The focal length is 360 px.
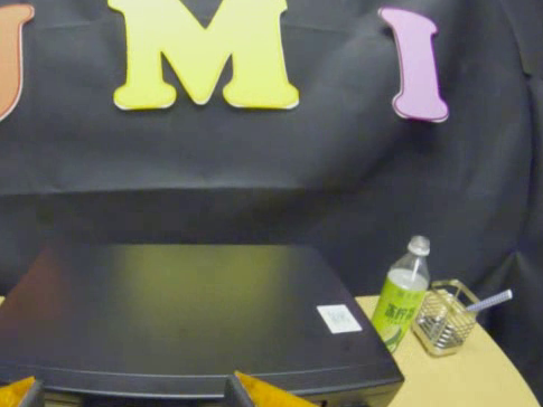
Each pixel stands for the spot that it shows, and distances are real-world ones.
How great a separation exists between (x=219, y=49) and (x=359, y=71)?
0.282 m

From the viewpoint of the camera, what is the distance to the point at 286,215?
0.695 m

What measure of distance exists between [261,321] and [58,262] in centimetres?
21.6

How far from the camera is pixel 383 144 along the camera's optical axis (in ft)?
2.349

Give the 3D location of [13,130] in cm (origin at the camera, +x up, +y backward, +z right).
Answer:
(16.9, -51.0, -43.8)

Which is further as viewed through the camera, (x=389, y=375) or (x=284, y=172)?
(x=284, y=172)

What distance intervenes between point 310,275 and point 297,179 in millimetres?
362

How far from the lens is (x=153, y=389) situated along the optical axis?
179mm

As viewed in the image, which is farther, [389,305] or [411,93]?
[411,93]

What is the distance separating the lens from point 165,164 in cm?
61.2

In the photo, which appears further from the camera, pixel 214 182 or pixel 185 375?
pixel 214 182

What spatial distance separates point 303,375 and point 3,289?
0.651 metres

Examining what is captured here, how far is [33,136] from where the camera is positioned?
52.6 cm

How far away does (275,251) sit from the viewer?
39.4cm

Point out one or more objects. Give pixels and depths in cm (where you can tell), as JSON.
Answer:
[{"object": "bottle", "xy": [401, 297], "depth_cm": 43.6}, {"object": "black toaster oven", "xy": [181, 318], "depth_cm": 25.5}, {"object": "wire basket", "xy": [445, 318]}]

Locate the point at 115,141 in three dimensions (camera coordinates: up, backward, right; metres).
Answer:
(0.130, -0.579, -0.262)

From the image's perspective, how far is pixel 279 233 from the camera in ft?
2.298

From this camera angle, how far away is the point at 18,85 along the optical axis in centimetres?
49.7
